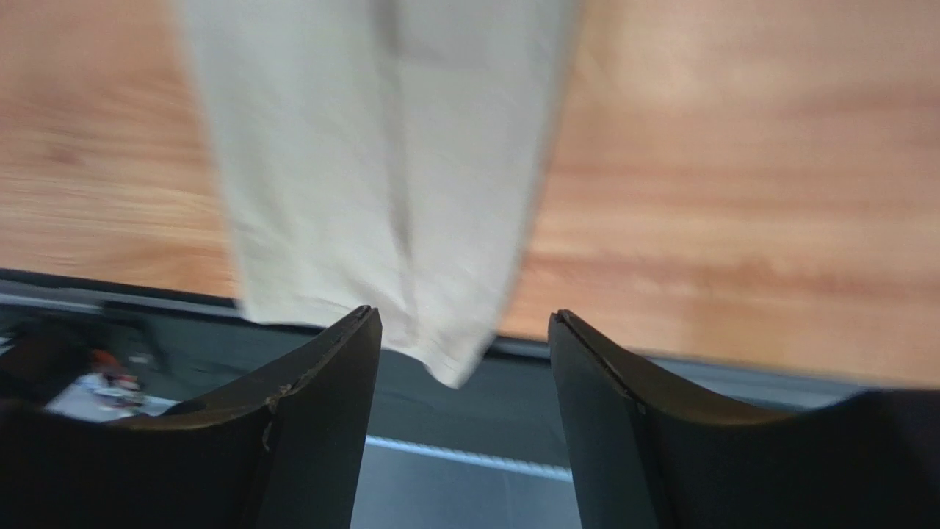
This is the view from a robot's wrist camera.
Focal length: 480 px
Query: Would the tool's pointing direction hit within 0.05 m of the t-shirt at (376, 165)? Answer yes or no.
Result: No
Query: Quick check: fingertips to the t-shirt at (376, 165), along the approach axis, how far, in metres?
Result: 0.147 m
